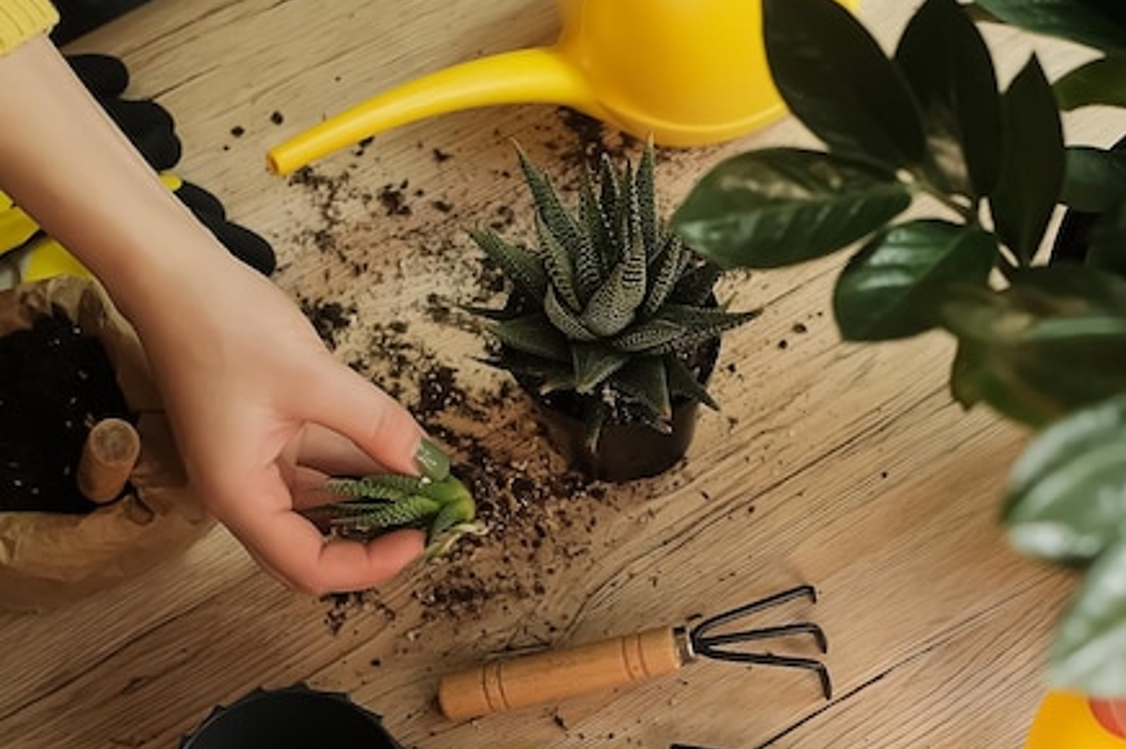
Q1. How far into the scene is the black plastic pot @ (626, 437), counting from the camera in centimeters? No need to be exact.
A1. 102 centimeters.

